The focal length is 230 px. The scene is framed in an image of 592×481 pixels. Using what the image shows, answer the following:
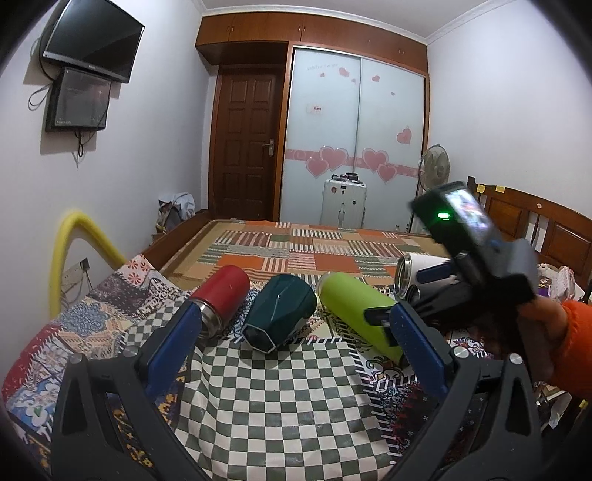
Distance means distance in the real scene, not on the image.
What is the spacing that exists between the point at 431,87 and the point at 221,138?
251.7cm

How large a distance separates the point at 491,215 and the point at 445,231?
1.62m

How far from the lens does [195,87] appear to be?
1.90 metres

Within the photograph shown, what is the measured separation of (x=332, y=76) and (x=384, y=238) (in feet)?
5.38

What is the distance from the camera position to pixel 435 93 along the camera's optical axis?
65.54 inches

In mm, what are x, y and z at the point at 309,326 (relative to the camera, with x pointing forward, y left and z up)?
(291, -17, -118)

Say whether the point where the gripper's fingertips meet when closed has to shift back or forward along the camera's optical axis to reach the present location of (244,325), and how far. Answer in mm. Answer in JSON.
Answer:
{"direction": "forward", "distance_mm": 92}

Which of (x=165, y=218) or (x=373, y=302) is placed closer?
(x=373, y=302)

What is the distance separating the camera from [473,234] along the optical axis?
10.8cm

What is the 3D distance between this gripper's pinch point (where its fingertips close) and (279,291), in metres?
0.13

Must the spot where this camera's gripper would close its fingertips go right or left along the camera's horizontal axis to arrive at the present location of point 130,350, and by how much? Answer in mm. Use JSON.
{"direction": "left", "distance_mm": 62}

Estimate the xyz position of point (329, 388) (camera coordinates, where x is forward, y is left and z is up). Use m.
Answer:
(0.190, -0.033, -0.150)

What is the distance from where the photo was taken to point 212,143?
8.134 feet

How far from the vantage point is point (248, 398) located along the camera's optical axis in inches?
6.77

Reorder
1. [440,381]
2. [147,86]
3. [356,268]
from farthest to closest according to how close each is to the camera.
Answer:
[147,86] → [356,268] → [440,381]

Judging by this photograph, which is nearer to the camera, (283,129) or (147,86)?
(147,86)

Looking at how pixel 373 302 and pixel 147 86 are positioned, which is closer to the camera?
pixel 373 302

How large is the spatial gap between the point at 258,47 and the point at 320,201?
1794 millimetres

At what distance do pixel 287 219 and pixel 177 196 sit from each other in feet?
3.50

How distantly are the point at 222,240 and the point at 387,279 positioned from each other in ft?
2.47

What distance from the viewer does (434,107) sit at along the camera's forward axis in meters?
1.74

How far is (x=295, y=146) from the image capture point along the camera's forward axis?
2015mm

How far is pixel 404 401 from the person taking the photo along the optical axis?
165mm

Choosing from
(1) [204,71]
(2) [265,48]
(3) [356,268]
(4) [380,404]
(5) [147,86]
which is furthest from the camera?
(1) [204,71]

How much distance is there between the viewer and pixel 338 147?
2016mm

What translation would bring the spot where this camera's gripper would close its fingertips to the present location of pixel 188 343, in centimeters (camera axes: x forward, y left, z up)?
(-4.2, 5.0, -1.4)

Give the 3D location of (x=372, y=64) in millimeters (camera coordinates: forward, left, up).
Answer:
(1707, -770, 1756)
